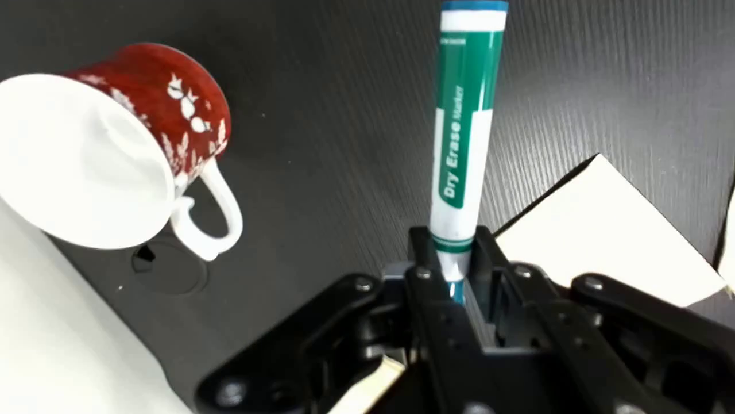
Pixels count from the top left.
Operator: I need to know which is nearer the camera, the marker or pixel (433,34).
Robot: marker
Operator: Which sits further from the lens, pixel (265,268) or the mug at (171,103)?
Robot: pixel (265,268)
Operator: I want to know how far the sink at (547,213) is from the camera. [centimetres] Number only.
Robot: Sink not found.
